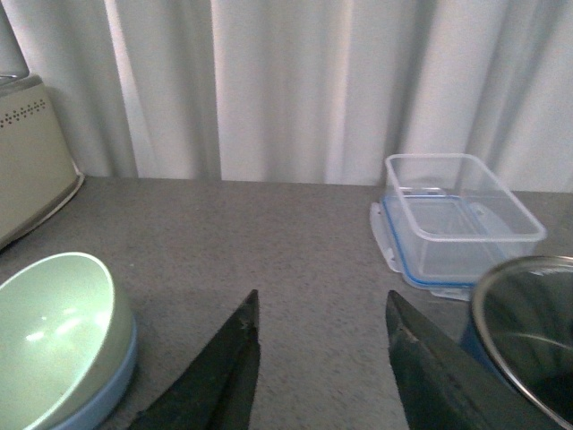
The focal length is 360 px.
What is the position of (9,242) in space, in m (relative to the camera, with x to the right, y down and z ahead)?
(-0.365, 0.030, 0.464)

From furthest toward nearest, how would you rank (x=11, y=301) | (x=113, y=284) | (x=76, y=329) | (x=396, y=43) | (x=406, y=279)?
(x=396, y=43) > (x=406, y=279) > (x=76, y=329) > (x=11, y=301) > (x=113, y=284)

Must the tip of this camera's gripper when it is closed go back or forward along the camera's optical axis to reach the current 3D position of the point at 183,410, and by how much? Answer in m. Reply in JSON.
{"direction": "back", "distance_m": 0.040}

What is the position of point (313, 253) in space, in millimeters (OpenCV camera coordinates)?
(34, 44, 450)

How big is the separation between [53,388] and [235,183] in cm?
39.7

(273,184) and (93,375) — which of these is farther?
(273,184)

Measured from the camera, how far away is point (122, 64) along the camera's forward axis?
1.683 feet

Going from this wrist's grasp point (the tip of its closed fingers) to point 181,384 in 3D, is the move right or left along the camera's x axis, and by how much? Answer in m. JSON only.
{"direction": "left", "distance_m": 0.028}

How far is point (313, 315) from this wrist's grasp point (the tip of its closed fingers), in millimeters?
275

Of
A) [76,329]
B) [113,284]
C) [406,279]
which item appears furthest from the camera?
[406,279]

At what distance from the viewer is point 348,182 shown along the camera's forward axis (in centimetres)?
60.5

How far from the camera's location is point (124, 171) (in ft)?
2.133

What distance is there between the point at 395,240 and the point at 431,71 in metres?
0.253

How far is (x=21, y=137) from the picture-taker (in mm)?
474

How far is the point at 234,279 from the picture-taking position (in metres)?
0.411

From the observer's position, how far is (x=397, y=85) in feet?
1.697

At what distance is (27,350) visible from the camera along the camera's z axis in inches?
11.45

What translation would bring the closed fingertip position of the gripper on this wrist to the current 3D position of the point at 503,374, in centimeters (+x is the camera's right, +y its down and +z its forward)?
(11.9, 6.8, 10.6)

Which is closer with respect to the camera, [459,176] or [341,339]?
[341,339]

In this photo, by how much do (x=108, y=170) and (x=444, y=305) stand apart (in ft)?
1.933

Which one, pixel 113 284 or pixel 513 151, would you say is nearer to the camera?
pixel 113 284

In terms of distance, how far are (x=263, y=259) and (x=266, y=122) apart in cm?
24.4

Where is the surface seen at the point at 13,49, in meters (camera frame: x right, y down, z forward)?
(-0.410, -0.255, 0.531)

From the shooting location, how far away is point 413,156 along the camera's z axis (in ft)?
1.712

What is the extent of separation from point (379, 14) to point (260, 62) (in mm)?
173

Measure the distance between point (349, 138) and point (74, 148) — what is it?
46.3 centimetres

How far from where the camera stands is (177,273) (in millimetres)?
421
